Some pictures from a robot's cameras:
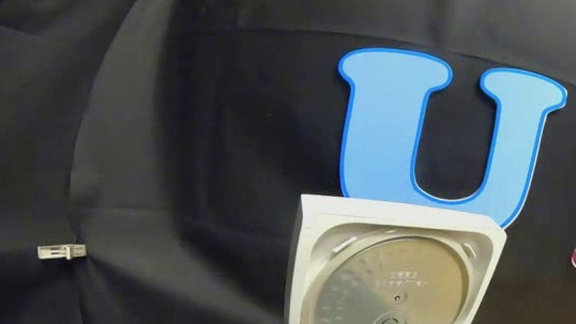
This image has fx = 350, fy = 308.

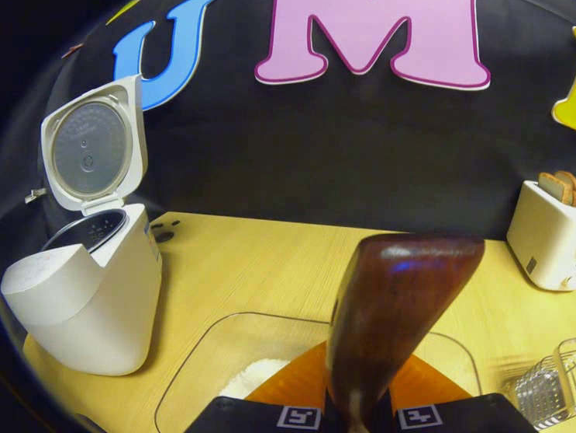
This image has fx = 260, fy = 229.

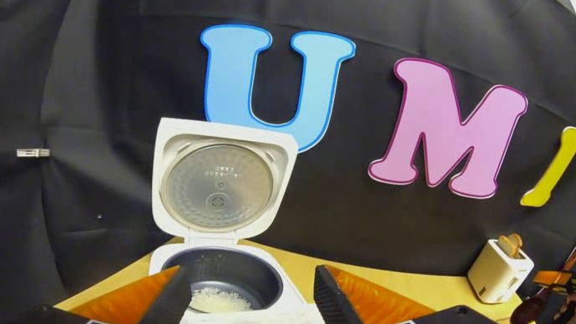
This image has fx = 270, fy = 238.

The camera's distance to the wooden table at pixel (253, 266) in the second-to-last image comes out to 428 millimetres.
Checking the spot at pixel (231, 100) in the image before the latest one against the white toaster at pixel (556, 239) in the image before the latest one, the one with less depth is the white toaster at pixel (556, 239) in the image before the latest one.
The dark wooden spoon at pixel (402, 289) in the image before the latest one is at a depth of 50 millimetres.
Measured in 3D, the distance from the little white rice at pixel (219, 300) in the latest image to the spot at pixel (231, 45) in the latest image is 605 millimetres.
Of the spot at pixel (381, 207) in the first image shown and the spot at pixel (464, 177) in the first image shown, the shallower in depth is the spot at pixel (381, 207) in the first image shown.
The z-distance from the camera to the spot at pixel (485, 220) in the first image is 328 millimetres.
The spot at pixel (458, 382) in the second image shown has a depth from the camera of 157 millimetres.
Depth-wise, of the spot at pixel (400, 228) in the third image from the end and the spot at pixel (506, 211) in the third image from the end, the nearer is the spot at pixel (400, 228) in the third image from the end.
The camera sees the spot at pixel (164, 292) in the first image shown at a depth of 637 millimetres.
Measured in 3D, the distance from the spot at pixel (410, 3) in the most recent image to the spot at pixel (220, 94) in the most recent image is 482 millimetres.
